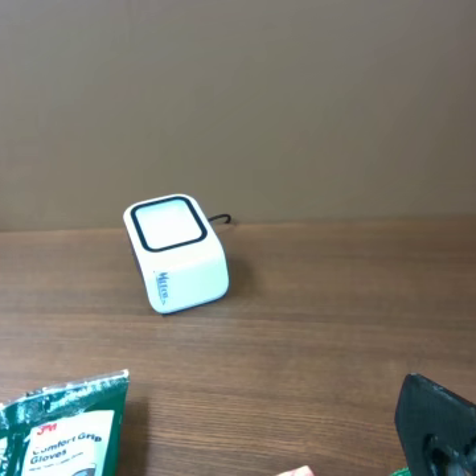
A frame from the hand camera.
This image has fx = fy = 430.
For a straight-on approach to the packet at x=49, y=435, what lateral and vertical repositioning does the gripper need first?
3.8in to the left / 6.9in down

Teleop check — nudging the hand 9.1in forward, would it still be short of the packet at x=49, y=435? True or false?
false

